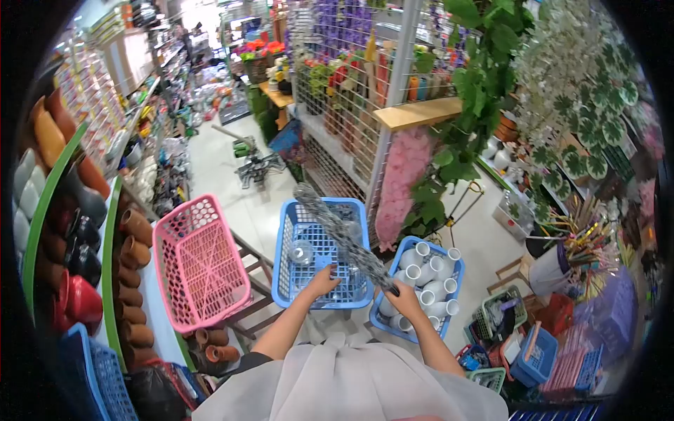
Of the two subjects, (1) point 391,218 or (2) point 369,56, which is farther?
(1) point 391,218

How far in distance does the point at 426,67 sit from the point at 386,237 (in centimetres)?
73.1

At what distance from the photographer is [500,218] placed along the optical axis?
165.6cm

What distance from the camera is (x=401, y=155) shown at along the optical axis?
2.185ft

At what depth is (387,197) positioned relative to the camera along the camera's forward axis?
796mm

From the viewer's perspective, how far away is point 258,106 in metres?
2.213

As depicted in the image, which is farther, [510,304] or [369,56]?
[510,304]

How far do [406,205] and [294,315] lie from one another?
1.901 feet

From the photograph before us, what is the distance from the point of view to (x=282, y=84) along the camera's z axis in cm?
156.9

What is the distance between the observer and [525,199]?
1613 millimetres

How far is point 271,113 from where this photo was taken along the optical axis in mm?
1952

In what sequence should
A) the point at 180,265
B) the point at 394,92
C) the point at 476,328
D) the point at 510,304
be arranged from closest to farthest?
the point at 394,92
the point at 180,265
the point at 510,304
the point at 476,328

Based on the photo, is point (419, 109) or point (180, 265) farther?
point (180, 265)

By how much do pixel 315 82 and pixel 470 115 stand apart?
2.500ft

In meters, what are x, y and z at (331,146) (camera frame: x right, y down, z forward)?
(-0.058, -0.335, 1.133)

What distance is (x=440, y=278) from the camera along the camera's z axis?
32.37 inches

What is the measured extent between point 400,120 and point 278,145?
1087 mm

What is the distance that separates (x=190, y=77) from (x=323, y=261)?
15.155 feet

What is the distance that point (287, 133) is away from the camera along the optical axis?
4.480ft

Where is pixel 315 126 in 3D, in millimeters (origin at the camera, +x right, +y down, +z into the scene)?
(-159, -489, 1214)

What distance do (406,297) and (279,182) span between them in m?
1.727

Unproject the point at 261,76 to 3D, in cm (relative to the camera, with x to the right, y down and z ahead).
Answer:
(-72.9, -120.2, 158.9)

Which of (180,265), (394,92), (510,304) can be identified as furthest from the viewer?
(510,304)
